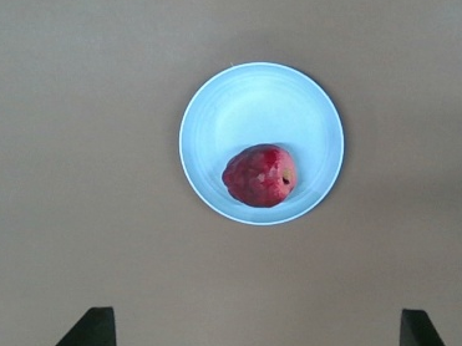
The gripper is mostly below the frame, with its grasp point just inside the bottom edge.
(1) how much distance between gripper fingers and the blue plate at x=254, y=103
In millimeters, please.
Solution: 447
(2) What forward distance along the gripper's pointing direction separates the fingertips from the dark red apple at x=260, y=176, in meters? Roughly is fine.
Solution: 0.39
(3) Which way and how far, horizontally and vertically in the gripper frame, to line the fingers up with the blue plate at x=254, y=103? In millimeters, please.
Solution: left: 31; up: 88
